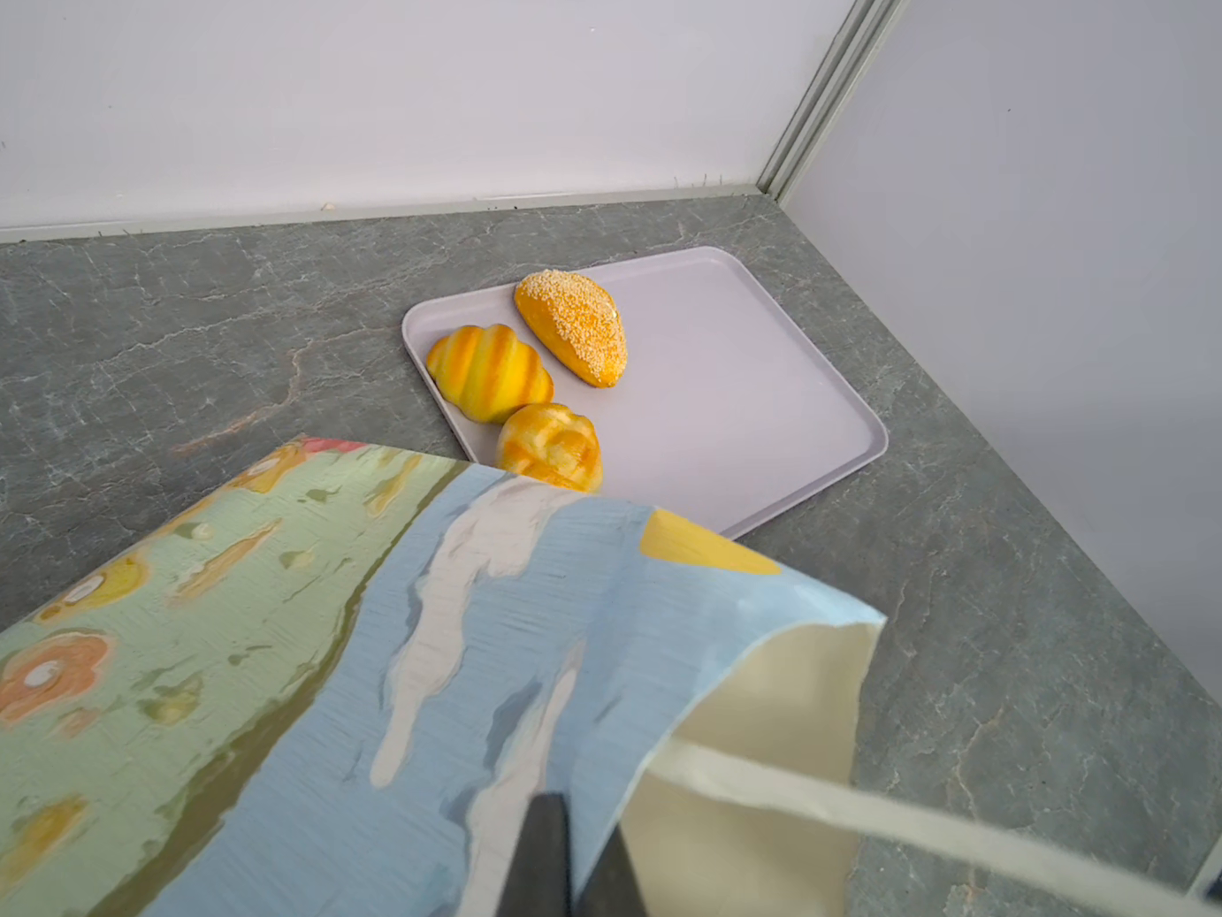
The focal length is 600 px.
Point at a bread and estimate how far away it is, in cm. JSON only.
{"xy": [567, 307], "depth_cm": 46.5}
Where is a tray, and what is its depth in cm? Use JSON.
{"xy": [732, 424], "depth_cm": 51.4}
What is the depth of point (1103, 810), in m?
0.422
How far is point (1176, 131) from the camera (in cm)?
48.9
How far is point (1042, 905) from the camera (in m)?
0.372
